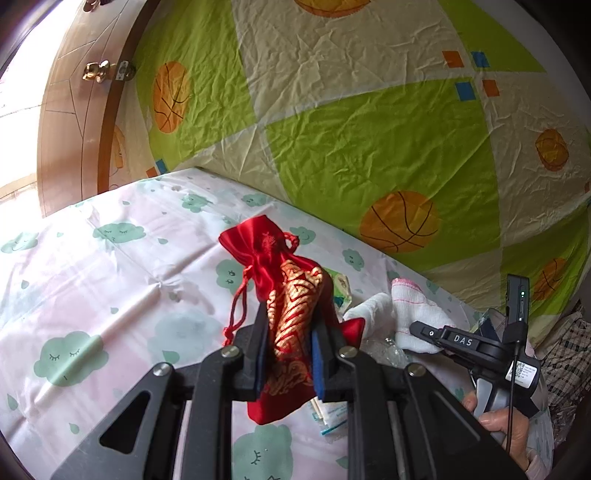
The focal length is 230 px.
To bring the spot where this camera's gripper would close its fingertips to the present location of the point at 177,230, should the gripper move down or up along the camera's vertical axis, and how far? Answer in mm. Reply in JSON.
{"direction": "up", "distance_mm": 62}

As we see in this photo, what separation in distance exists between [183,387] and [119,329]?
0.373 ft

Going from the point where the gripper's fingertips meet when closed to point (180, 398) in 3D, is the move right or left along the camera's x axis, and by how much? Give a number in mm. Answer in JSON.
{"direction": "left", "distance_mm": 40}

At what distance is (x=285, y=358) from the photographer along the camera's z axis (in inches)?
3.53

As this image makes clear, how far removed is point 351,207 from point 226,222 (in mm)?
225

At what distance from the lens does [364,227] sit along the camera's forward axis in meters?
0.41

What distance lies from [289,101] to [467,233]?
421mm

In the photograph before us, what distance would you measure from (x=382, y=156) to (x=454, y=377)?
365 millimetres

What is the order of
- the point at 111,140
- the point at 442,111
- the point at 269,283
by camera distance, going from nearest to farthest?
the point at 269,283, the point at 442,111, the point at 111,140

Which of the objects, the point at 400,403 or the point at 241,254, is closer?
the point at 400,403

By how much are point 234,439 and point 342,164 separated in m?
0.40

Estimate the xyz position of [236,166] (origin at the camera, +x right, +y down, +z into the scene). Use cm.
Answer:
(-10.6, -17.2, 42.1)

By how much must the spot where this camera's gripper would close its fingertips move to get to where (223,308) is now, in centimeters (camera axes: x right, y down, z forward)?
(-5.9, 1.6, 6.4)

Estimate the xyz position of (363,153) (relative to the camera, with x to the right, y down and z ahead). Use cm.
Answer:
(12.5, -16.8, 34.1)

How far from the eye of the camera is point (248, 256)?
127 millimetres

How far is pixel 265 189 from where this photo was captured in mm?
439

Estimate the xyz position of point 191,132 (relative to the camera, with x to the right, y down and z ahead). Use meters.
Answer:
(-0.206, -0.255, 0.395)

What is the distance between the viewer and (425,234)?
38.0 centimetres

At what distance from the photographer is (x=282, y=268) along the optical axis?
11.9 cm

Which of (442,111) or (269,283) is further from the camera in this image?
(442,111)

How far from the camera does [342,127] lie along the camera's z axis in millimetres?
329

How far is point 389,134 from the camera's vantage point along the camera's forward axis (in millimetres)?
311

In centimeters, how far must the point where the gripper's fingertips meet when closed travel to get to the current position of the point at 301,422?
9.1

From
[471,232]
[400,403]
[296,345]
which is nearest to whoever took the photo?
[400,403]

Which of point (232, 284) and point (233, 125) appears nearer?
point (232, 284)

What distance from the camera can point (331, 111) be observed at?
1.049 ft

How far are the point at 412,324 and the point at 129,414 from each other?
277mm
